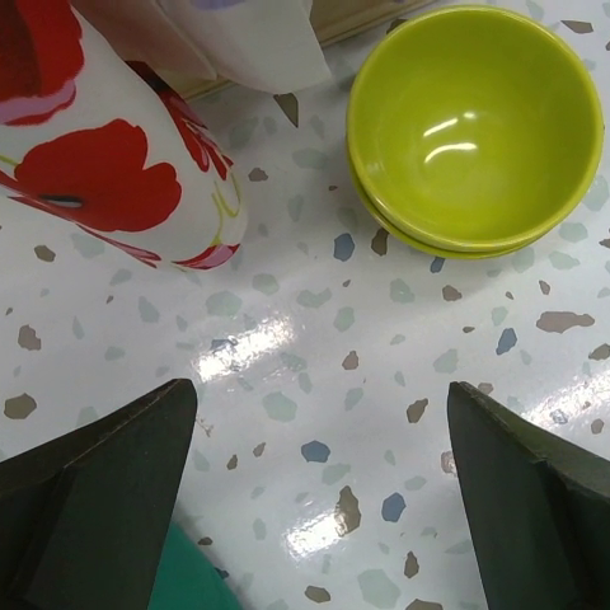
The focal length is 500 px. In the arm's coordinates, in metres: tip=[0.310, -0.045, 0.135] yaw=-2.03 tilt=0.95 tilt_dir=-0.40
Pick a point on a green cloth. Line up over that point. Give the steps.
Green cloth: at (188, 581)
Spot straight below the gripper: (347, 377)
Offset right in the picture ~ -0.076 m
Offset up in the picture ~ -0.100 m
Picture right, in the arm's axes = (cos(yaw), sin(yaw)) = (cos(-2.03), sin(-2.03)) = (-0.443, -0.896)
Picture up, in the arm's axes = (-sin(yaw), cos(yaw)) = (0.896, -0.443)
Move = offset right * picture right + offset up * picture up = -0.076 * (-0.443, -0.896) + (-0.100) * (0.896, -0.443) = (-0.056, 0.112) m
Target = tip + move = (0.310, -0.045) + (-0.056, 0.112) = (0.254, 0.067) m
Distance to move = sqrt((-0.056)**2 + 0.112**2) = 0.125 m
Lined up already (within 0.02 m)? 0.125 >= 0.02, so no
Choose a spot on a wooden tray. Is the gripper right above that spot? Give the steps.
Wooden tray: at (337, 19)
Spot straight below the gripper: (347, 377)
Offset right in the picture ~ -0.004 m
Offset up in the picture ~ 0.196 m
Picture right, in the arm's axes = (cos(yaw), sin(yaw)) = (cos(-2.03), sin(-2.03)) = (-0.443, -0.896)
Picture up, in the arm's axes = (-sin(yaw), cos(yaw)) = (0.896, -0.443)
Move = offset right * picture right + offset up * picture up = -0.004 * (-0.443, -0.896) + 0.196 * (0.896, -0.443) = (0.177, -0.083) m
Target = tip + move = (0.310, -0.045) + (0.177, -0.083) = (0.487, -0.128) m
Distance to move = sqrt(0.177**2 + (-0.083)**2) = 0.195 m
Lined up (within 0.02 m)? 0.195 >= 0.02, so no
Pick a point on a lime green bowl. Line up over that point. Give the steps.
Lime green bowl: at (475, 127)
Spot straight below the gripper: (347, 377)
Offset right in the picture ~ 0.068 m
Offset up in the picture ~ 0.127 m
Picture right, in the arm's axes = (cos(yaw), sin(yaw)) = (cos(-2.03), sin(-2.03)) = (-0.443, -0.896)
Picture up, in the arm's axes = (-sin(yaw), cos(yaw)) = (0.896, -0.443)
Move = offset right * picture right + offset up * picture up = 0.068 * (-0.443, -0.896) + 0.127 * (0.896, -0.443) = (0.084, -0.117) m
Target = tip + move = (0.310, -0.045) + (0.084, -0.117) = (0.394, -0.162) m
Distance to move = sqrt(0.084**2 + (-0.117)**2) = 0.144 m
Lined up already (within 0.02 m)? 0.144 >= 0.02, so no
